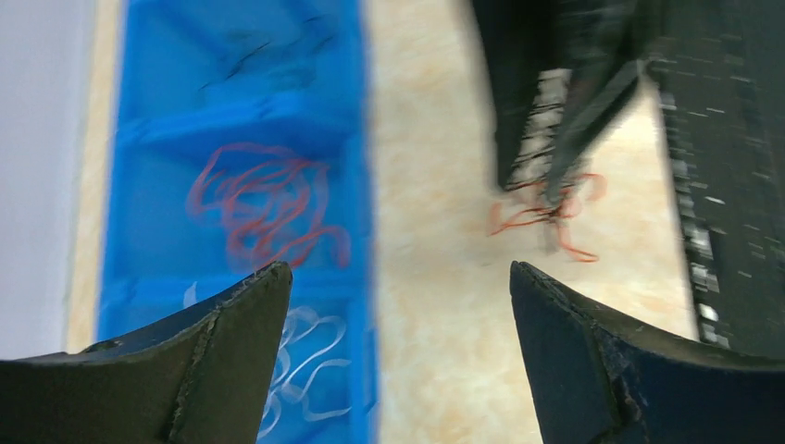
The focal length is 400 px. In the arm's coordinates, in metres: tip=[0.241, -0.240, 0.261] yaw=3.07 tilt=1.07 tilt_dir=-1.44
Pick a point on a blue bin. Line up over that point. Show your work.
Blue bin: at (243, 68)
Going straight down, the gripper lands at: (487, 283)
Error right in the image ≈ -0.285 m
Error up in the image ≈ 0.262 m
Image right, in the arm's axes = (cos(yaw), sin(yaw)) = (cos(3.07), sin(3.07)) = (-0.997, 0.072)
Image up, in the arm's axes = (-sin(yaw), cos(yaw)) = (-0.072, -0.997)
Move = error right · image right + error up · image up = -0.285 · (-0.997, 0.072) + 0.262 · (-0.072, -0.997) = (0.265, -0.282) m
Goal = tip + move = (0.241, -0.240) + (0.265, -0.282) = (0.506, -0.522) m
Length of the move = √(0.265² + (-0.282)²) = 0.387 m
Lined up before the move (within 0.02 m)? 0.387 ≥ 0.02, so no
